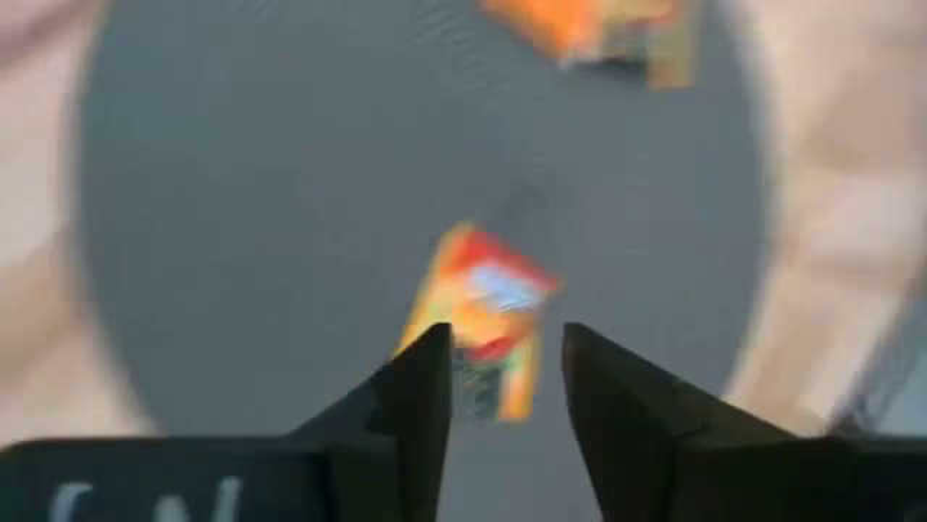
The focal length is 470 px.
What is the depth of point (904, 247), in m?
0.40
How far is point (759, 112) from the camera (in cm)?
30.7
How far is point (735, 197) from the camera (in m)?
0.30
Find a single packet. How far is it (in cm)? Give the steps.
Location: (485, 313)
Edge pixels: (460, 389), (512, 249)
Apparent size = √((512 - 460)² + (389 - 249)²) = 149 px
Actual size ≈ 7.0 cm
Distance = focal length × actual size / apparent size = 470 × 7.0 / 149 = 22.1 cm
